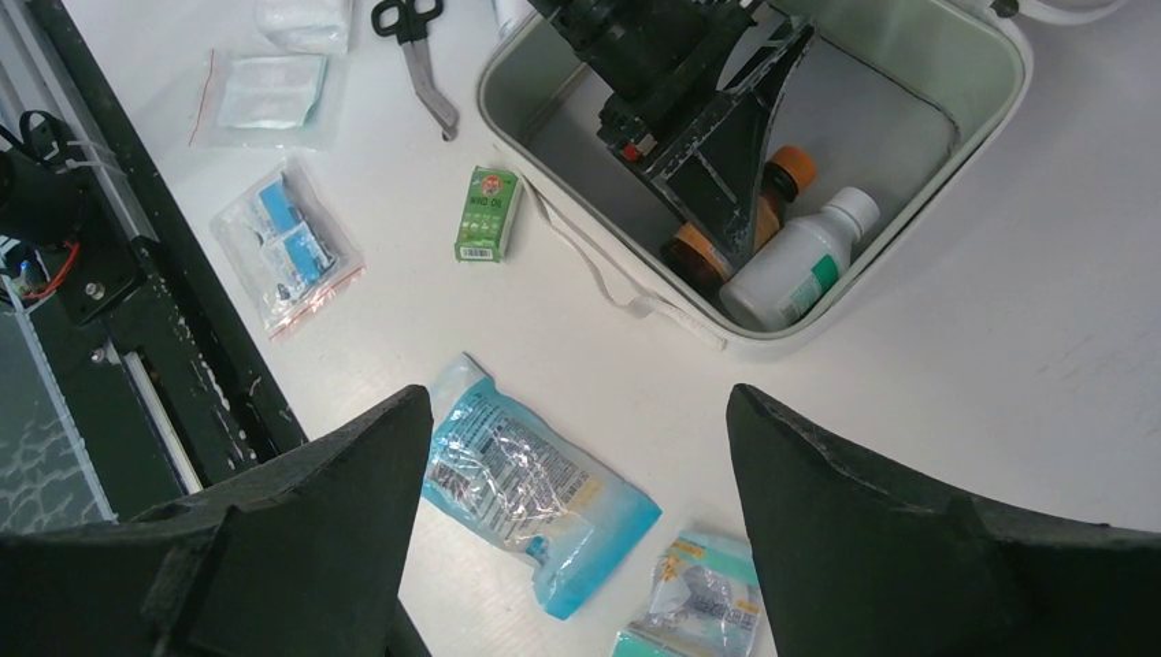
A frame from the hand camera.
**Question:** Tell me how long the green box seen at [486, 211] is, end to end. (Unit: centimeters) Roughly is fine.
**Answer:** 7

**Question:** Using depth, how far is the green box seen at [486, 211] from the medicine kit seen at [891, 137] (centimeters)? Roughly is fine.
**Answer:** 27

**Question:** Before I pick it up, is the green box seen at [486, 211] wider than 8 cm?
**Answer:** no

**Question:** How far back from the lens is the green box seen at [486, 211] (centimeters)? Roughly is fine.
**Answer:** 41

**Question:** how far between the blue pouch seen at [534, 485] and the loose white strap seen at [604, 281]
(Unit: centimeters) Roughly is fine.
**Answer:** 14

